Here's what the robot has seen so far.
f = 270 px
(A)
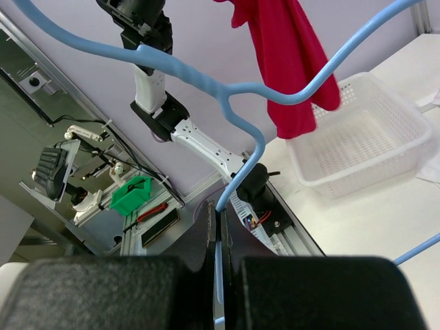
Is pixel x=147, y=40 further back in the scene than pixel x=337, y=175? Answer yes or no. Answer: No
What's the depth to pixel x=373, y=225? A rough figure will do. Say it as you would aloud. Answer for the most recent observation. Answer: Fifty-two centimetres
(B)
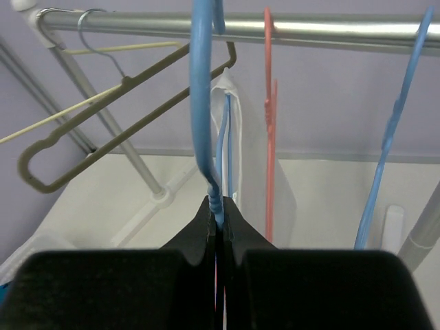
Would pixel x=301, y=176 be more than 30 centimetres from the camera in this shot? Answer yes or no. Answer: Yes
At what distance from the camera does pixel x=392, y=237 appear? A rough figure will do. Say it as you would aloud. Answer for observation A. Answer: Forty-eight centimetres
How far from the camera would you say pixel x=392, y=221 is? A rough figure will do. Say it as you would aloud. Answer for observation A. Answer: Fifty-one centimetres
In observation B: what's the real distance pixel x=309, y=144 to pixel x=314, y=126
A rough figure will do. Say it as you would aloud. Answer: Six centimetres
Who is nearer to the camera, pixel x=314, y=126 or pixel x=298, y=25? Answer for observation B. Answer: Pixel x=298, y=25
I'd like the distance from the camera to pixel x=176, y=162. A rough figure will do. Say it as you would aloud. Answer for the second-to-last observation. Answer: Ninety-five centimetres
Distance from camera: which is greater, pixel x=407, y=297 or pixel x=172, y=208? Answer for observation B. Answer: Pixel x=172, y=208
